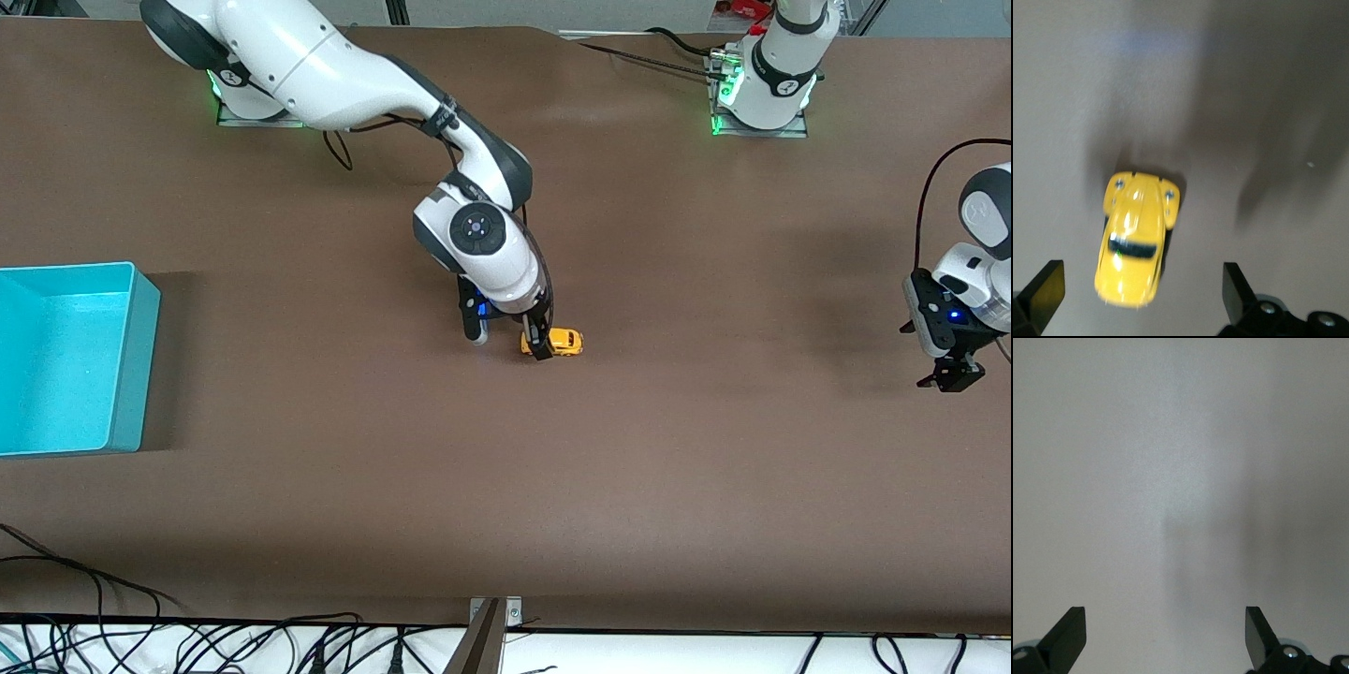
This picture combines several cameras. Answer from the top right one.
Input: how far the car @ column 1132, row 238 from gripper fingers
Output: 21 mm in a straight line.
